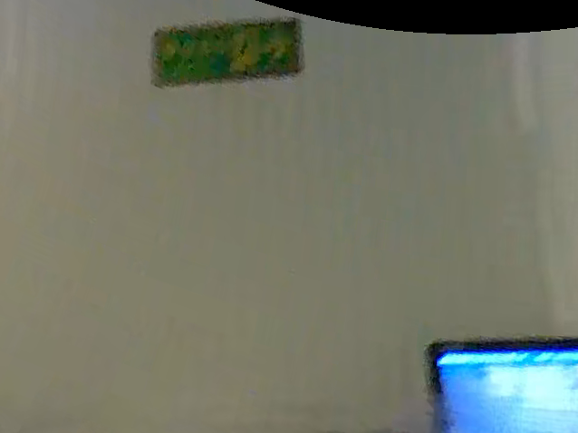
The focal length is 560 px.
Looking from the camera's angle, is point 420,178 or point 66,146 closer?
point 420,178

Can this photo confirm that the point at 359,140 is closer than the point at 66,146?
Yes

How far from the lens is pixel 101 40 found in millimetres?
1211

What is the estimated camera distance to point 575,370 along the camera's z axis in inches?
26.77

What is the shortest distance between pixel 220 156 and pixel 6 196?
489 millimetres

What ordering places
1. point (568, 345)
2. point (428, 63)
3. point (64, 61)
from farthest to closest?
point (64, 61) > point (428, 63) > point (568, 345)

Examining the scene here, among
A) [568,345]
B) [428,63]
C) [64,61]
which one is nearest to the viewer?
[568,345]

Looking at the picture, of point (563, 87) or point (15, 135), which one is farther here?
point (15, 135)

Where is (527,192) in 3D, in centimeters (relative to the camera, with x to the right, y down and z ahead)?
(44.2, -4.4, 104.0)

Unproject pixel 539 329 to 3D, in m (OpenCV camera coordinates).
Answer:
(0.444, 0.200, 0.995)

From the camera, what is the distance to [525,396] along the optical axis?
27.21 inches

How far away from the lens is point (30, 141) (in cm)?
122.9

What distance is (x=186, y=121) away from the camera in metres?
1.087

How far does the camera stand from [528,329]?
3.256 ft

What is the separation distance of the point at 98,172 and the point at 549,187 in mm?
968

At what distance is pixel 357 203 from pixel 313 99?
213 mm

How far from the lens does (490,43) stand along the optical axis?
1.020 m

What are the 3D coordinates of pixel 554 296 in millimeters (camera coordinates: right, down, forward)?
(477, 144, 1007)

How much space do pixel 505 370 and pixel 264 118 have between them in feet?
2.040

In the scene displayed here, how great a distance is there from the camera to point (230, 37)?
1050 mm

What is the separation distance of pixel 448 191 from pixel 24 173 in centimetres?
89.3

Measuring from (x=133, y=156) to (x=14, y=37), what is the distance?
35.2cm

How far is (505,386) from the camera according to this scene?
27.55 inches
